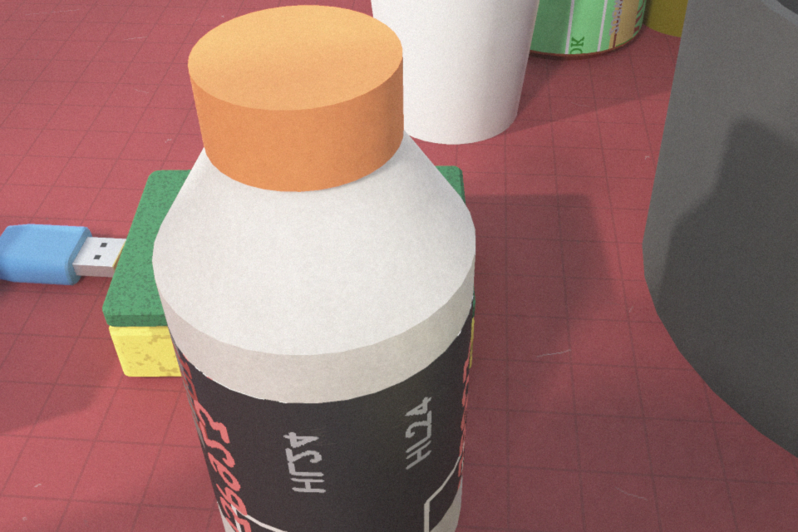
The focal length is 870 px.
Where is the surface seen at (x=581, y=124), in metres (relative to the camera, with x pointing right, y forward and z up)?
(0.064, 0.305, 0.050)

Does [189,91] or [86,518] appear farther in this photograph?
[189,91]

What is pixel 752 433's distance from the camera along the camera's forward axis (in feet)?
0.674

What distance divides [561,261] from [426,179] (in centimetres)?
12.6

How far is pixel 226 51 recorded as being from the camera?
122 millimetres

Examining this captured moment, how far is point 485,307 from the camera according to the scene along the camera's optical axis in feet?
0.782

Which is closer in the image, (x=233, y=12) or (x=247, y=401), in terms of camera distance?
(x=247, y=401)

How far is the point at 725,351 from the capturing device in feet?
0.673

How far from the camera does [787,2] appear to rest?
0.263 m

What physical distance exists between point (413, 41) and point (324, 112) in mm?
168

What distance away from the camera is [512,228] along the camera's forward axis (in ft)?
0.864

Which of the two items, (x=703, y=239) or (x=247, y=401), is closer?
(x=247, y=401)

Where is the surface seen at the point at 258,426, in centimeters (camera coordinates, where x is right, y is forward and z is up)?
(-2.2, 13.8, -2.5)

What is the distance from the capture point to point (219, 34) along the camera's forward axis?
0.414 ft

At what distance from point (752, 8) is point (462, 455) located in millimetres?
104

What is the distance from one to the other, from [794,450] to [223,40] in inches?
6.19

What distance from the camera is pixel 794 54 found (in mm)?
158

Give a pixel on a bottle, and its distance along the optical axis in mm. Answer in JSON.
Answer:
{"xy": [318, 283], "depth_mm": 123}
